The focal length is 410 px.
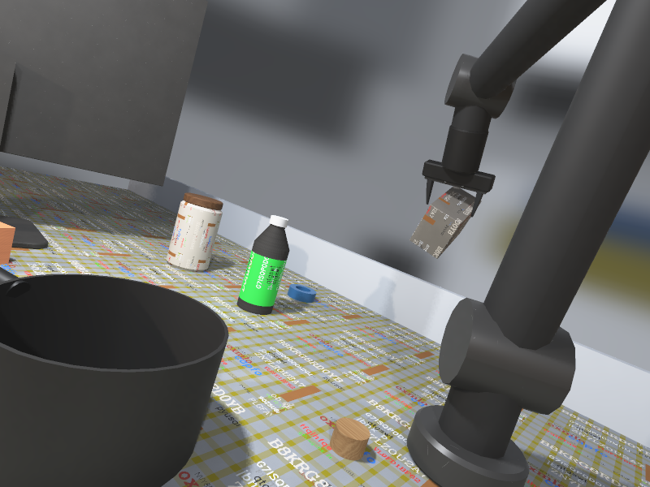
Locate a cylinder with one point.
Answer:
(349, 438)

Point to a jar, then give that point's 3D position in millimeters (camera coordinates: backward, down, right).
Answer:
[195,232], at (-786, -21, -246)

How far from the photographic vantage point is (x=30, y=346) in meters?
0.343

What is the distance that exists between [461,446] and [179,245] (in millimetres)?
602

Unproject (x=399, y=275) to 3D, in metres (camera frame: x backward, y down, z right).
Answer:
(-0.886, 0.069, 0.160)

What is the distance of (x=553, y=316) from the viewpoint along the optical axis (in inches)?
13.88

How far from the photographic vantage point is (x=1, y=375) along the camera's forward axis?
228mm

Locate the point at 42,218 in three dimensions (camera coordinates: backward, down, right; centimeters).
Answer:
(-86.3, -5.2, -59.0)

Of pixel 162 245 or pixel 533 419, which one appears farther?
pixel 162 245

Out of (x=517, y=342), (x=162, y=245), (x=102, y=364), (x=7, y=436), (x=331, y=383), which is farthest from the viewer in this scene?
(x=162, y=245)

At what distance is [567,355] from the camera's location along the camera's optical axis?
363 millimetres

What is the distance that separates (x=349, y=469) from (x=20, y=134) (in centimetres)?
71.7

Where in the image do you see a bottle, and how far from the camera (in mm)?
[265, 269], 667 mm

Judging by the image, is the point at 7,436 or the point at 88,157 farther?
the point at 88,157

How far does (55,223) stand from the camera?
33.69 inches

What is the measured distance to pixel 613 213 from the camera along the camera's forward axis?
328 millimetres

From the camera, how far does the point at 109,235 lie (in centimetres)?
88.6

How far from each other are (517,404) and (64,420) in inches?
14.05

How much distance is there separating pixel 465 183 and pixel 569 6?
0.362m

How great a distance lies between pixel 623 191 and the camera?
32.2 cm
